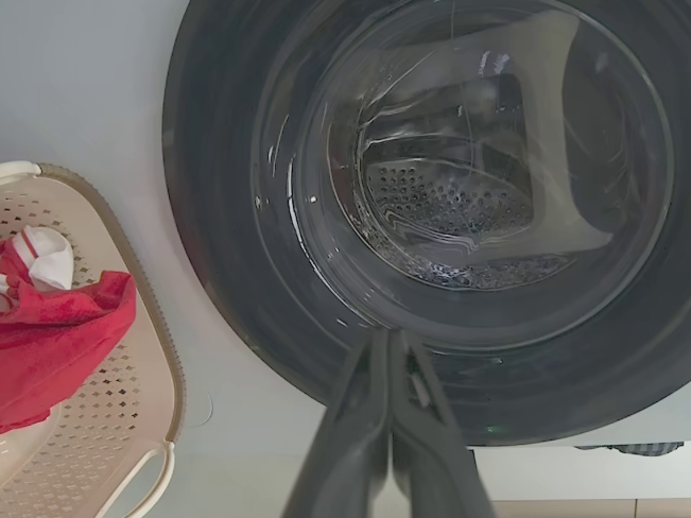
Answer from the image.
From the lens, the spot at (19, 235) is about 34.6 centimetres away.
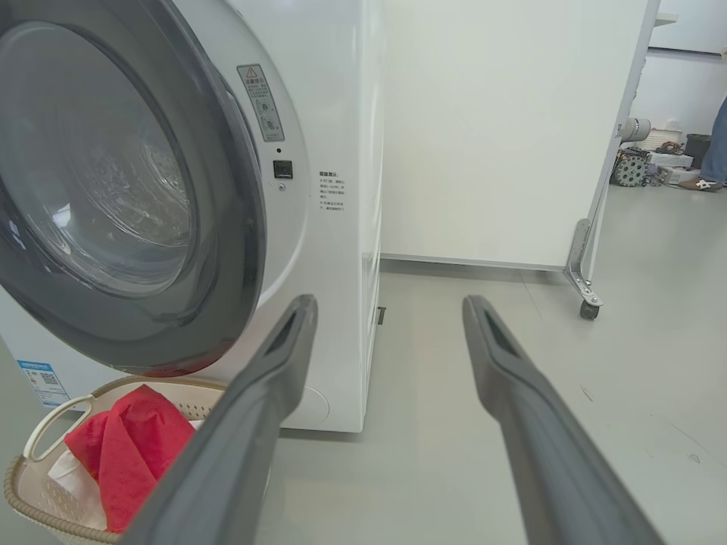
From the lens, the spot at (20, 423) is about 61.6 centimetres away.
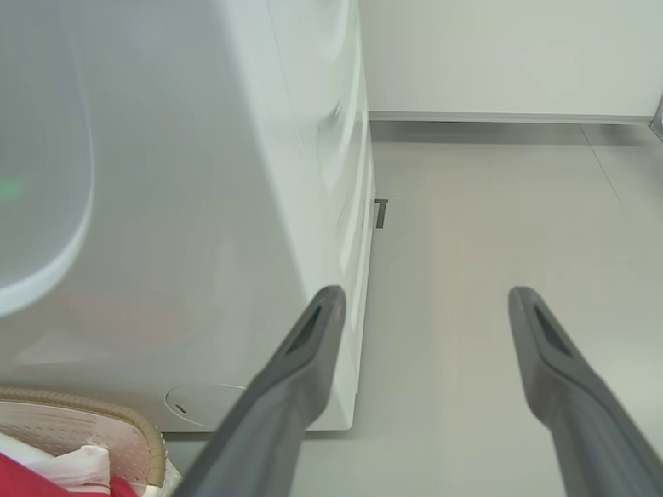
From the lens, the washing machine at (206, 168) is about 19.9 centimetres away.
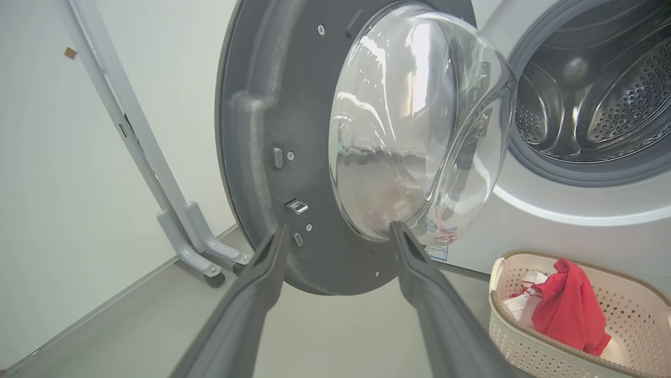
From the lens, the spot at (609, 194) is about 42.1 centimetres away.
